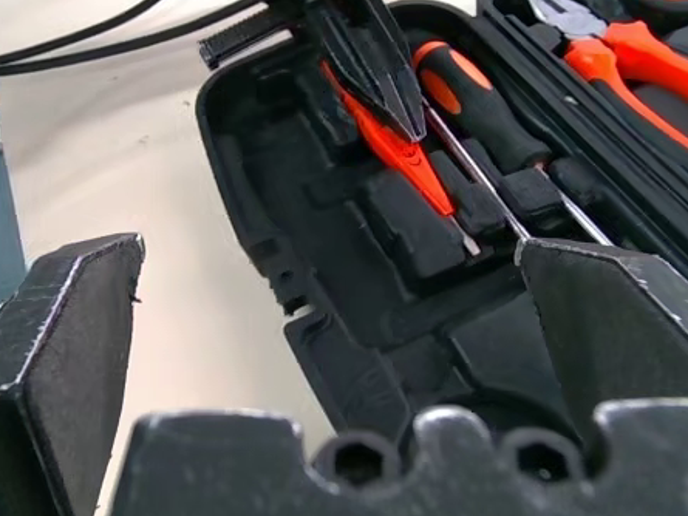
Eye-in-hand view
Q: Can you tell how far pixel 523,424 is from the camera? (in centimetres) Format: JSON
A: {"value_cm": 19.8}
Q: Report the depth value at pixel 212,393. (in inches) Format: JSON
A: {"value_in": 8.9}
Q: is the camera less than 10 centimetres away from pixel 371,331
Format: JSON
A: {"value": false}
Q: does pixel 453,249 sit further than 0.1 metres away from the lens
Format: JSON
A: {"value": true}
